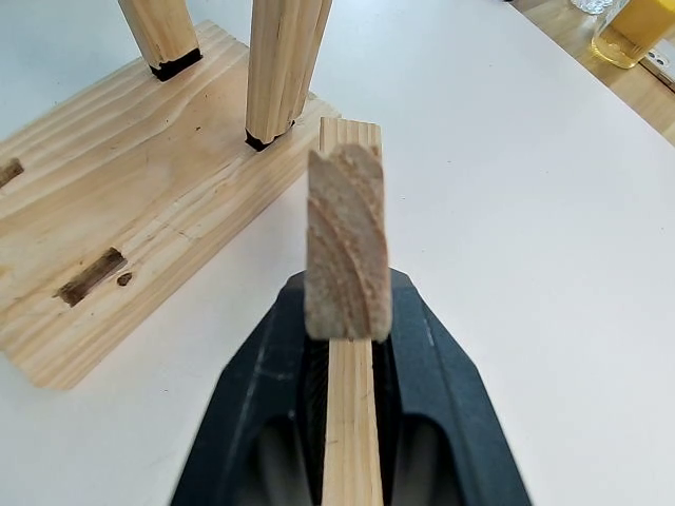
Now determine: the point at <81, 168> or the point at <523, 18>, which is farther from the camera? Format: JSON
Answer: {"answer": "point at <523, 18>"}
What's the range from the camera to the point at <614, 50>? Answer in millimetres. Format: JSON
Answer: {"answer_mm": 388}
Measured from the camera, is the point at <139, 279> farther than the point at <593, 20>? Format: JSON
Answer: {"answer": false}
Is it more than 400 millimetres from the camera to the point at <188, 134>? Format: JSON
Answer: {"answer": false}
